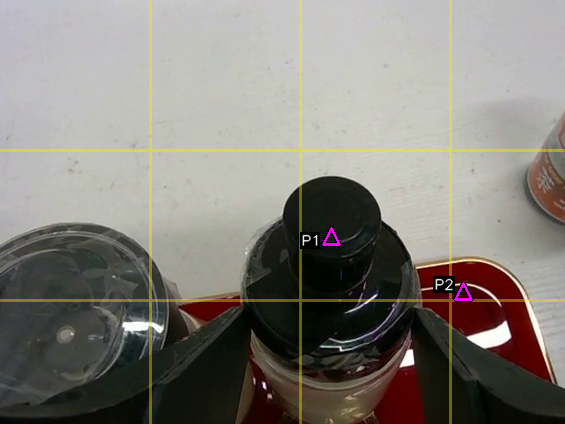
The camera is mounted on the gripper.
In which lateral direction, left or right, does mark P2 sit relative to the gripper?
Right.
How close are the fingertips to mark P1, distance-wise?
Approximately 57 millimeters.
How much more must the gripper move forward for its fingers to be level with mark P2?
Approximately 70 millimeters.
